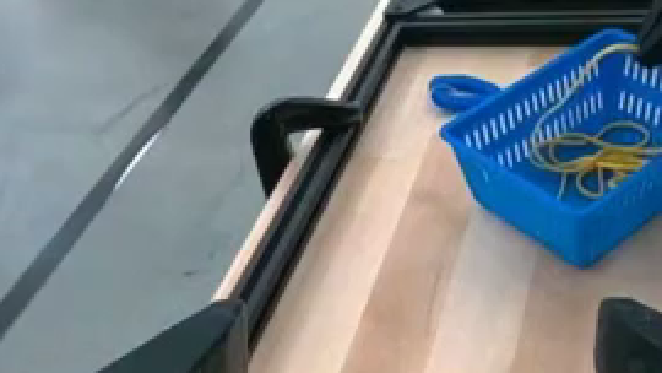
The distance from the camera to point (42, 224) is 6.7ft.
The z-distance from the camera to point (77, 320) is 5.7ft.
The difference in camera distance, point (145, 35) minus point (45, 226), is 2.3ft.
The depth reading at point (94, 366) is 5.4ft.
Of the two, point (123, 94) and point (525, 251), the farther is point (123, 94).
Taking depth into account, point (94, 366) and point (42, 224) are 1.8ft apart.
